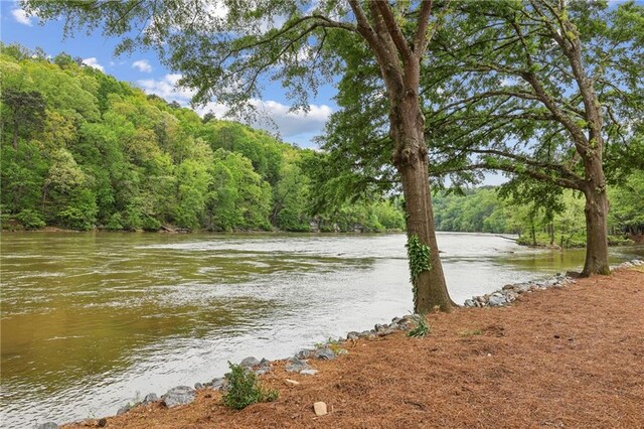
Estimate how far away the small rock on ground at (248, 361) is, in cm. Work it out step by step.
Opposite edges: (239, 362), (259, 362)
True size ≈ 28.0 cm
Size in pixels = 259 − 239 = 20 px
Focal length ≈ 390 px
Distance from the camera = focal length × true size ÷ size in pixels = 390 × 28.0 ÷ 20 = 546.0 cm
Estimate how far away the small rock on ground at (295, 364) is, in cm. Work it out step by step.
Opposite edges: (284, 366), (310, 366)
True size ≈ 31.3 cm
Size in pixels = 310 − 284 = 26 px
Distance from the camera = focal length × true size ÷ size in pixels = 390 × 31.3 ÷ 26 = 469.5 cm
